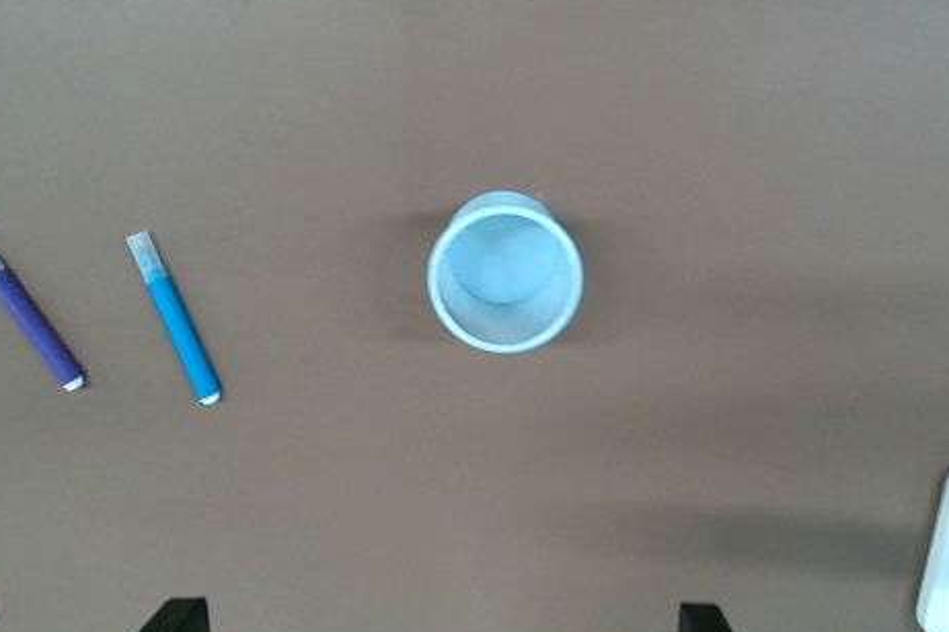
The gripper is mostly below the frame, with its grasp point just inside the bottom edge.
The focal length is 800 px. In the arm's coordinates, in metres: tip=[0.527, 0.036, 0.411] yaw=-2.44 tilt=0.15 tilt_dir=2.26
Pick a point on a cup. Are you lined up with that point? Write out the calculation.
Cup: pixel (504, 263)
Where the gripper would land: (485, 262)
Offset right in the picture ≈ 0.013 m
Offset up in the picture ≈ -0.002 m
Picture right, in the arm's axes = (cos(yaw), sin(yaw)) = (cos(-2.44), sin(-2.44)) = (-0.764, -0.645)
Picture up, in the arm's axes = (-sin(yaw), cos(yaw)) = (0.645, -0.764)
Move = offset right × picture right + offset up × picture up = 0.013 × (-0.764, -0.645) + (-0.002) × (0.645, -0.764) = (-0.011, -0.007) m
Target = tip + move = (0.527, 0.036) + (-0.011, -0.007) = (0.516, 0.029) m
Distance to move = √((-0.011)² + (-0.007)²) = 0.013 m
Lined up (within 0.02 m)? 0.013 < 0.02, so yes
